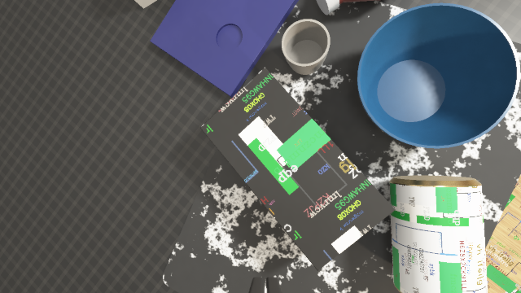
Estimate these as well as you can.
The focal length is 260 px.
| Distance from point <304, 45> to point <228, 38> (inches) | 3.7 |
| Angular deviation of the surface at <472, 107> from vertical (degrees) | 29 |
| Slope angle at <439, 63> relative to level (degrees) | 52 |
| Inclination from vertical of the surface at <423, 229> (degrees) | 56 |
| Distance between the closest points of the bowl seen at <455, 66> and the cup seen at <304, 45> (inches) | 1.4 |
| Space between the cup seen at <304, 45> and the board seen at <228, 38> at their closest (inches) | 1.0 |
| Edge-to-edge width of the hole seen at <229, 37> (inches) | 1.3 |
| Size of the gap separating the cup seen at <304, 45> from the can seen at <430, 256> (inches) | 5.5 |
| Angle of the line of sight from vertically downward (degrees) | 11 |
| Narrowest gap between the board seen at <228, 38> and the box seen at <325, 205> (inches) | 0.9 |
